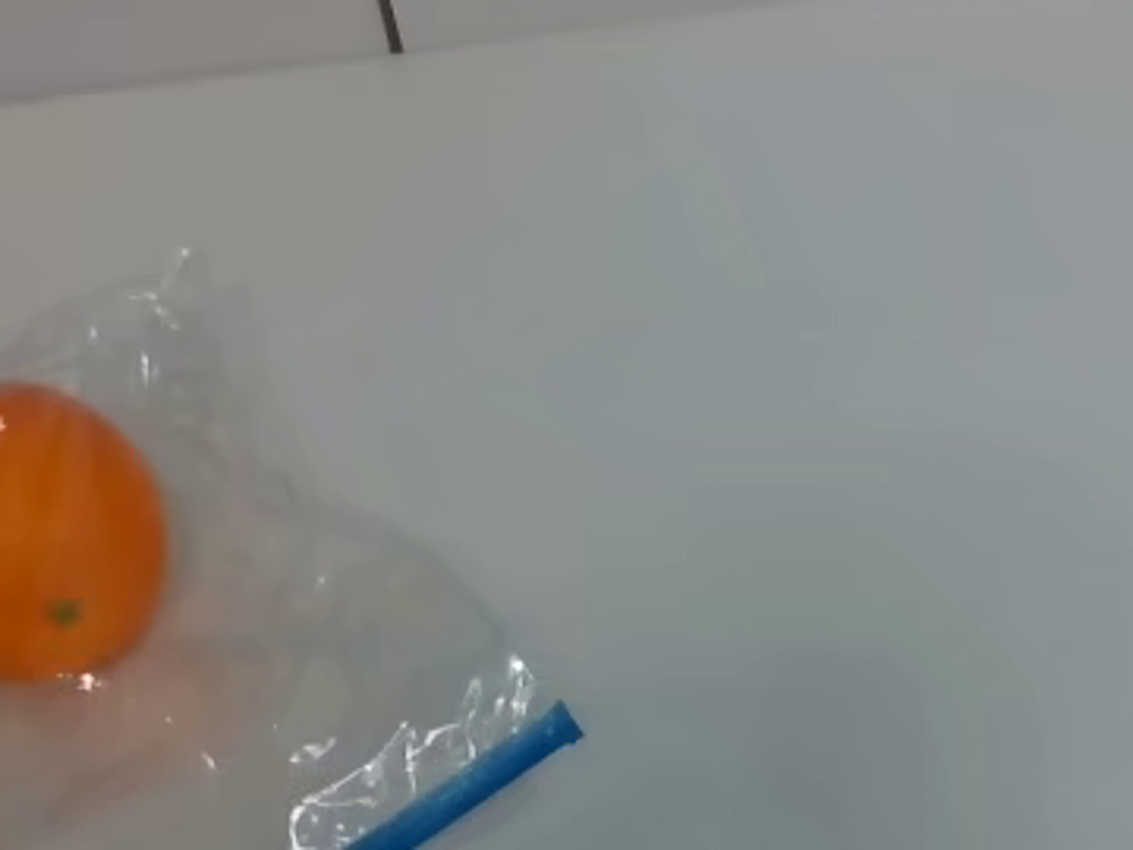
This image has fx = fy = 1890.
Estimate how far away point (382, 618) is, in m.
0.48
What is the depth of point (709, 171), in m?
0.59
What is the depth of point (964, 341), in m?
0.52
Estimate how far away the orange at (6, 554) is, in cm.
46.6
